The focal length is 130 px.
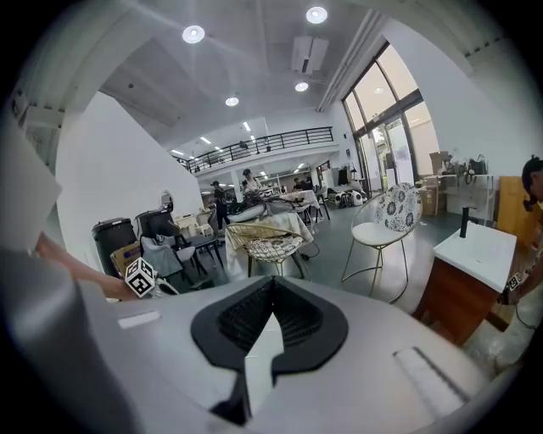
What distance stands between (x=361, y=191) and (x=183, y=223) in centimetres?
520.0

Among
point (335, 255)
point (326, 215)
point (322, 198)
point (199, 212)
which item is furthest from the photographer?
point (199, 212)

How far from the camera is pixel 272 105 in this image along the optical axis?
4.634 meters

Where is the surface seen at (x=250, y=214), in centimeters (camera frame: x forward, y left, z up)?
(110.9, 22.0, -0.6)

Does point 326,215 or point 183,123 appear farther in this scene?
point 183,123

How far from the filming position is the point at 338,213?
3201 millimetres

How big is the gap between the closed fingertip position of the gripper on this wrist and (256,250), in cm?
83.9

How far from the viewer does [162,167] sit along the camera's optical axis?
2.523m

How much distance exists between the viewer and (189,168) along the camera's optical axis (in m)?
5.513

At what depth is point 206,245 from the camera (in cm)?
152.9

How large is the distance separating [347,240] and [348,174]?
391.0cm

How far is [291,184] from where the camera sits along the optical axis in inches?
247.04

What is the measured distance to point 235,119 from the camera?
4969 millimetres

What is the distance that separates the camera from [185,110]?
396.9cm

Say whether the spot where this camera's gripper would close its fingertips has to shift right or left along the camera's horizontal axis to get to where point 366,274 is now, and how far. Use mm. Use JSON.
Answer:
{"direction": "right", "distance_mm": 833}

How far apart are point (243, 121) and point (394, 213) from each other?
648.7cm

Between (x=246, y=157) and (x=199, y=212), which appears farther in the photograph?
(x=246, y=157)

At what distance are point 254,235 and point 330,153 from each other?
5.937 meters

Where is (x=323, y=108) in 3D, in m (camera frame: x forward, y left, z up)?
(4.690, -2.199, 4.800)

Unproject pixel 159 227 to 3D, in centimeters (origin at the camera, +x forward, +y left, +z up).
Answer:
(166.8, 190.2, -23.6)

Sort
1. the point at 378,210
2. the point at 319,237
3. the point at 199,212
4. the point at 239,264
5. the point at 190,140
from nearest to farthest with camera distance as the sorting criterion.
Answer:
the point at 378,210, the point at 239,264, the point at 319,237, the point at 199,212, the point at 190,140

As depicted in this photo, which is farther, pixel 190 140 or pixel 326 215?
pixel 190 140

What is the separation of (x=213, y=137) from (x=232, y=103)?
216.3 centimetres

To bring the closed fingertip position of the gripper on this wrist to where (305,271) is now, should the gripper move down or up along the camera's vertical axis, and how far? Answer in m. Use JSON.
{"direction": "down", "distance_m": 0.552}

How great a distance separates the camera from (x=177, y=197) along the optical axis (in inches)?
118.03

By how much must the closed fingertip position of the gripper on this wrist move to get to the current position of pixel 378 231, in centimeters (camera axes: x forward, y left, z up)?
(66.7, -75.4, -8.2)

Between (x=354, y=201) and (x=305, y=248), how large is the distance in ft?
8.551
